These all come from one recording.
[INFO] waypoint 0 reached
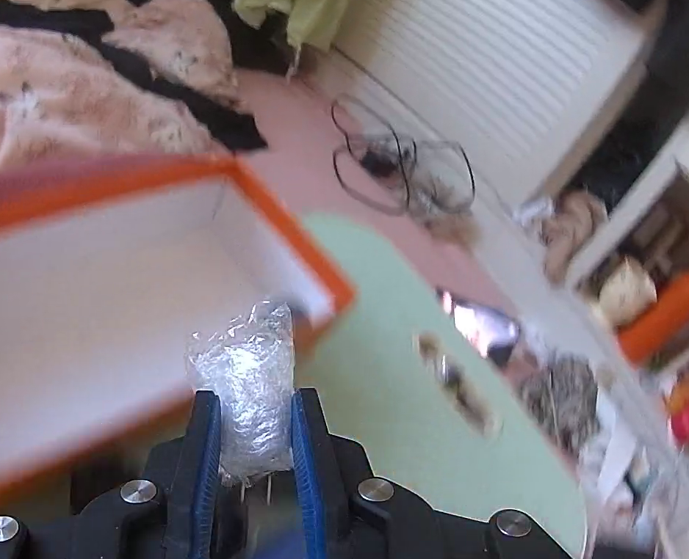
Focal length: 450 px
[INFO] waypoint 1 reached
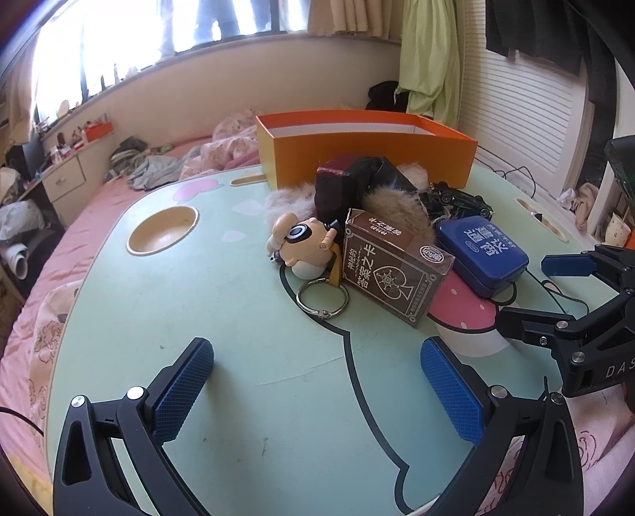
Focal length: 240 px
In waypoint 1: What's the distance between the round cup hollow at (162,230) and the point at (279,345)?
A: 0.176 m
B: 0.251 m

A

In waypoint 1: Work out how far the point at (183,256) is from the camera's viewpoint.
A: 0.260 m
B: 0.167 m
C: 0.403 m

B

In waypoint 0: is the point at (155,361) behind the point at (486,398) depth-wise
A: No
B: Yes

A

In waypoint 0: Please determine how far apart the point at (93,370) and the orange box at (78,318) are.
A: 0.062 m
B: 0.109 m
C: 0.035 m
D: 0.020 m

C

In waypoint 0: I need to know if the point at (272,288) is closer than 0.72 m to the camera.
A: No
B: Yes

B

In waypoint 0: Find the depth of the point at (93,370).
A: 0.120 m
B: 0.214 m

B

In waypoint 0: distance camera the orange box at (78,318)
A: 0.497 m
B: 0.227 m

B

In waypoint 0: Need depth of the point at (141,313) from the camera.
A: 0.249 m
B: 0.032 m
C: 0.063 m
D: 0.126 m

A

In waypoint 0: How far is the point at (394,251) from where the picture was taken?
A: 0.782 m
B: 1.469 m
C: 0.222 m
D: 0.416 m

D

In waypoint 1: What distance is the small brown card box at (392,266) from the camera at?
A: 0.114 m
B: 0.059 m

A

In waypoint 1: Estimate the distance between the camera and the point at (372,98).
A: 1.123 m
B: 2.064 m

A

